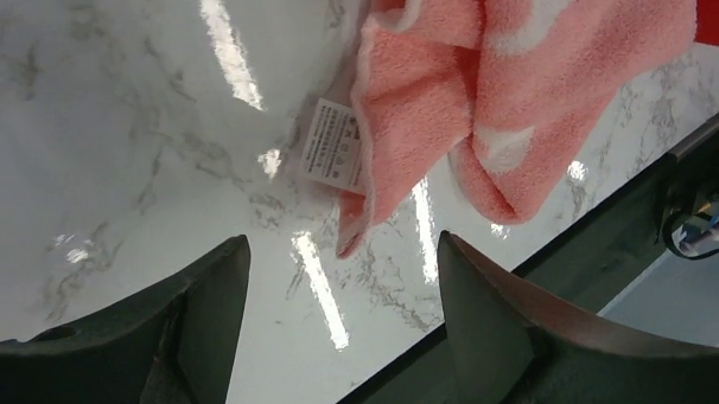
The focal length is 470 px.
gripper has to go left to reach the pink towel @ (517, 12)? (yes/no)
no
Would moving the gripper 3 centimetres in its pointing direction leave it still before the pink towel? (yes/no)
yes
